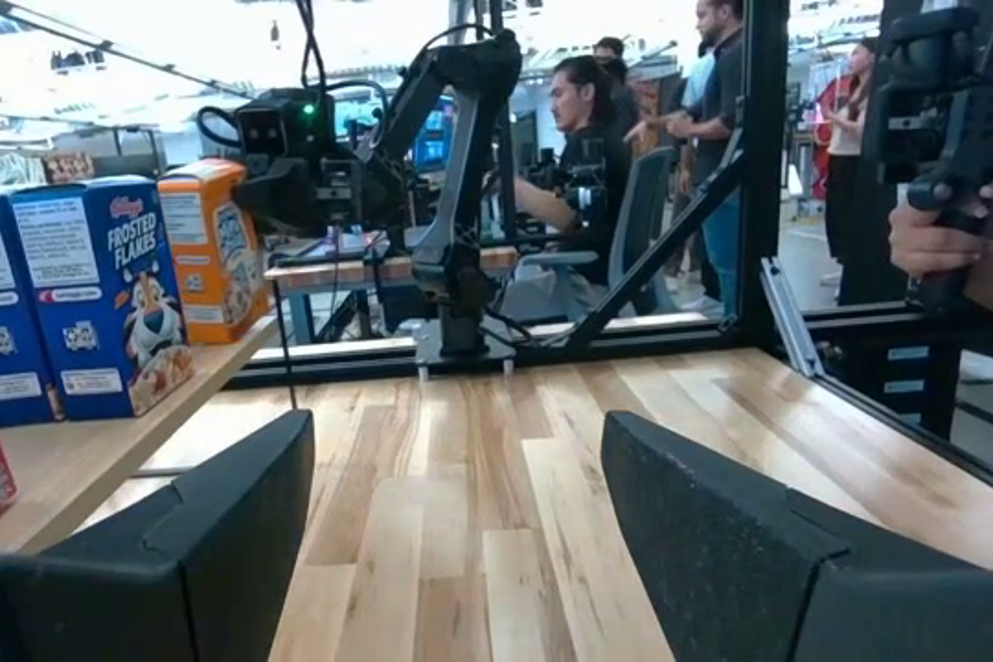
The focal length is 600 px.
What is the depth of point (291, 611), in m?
0.375
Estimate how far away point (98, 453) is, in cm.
27.7
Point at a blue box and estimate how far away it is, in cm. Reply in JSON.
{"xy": [96, 249], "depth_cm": 29.2}
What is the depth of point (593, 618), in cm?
34.3
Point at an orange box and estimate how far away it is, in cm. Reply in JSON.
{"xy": [217, 258], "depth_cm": 42.5}
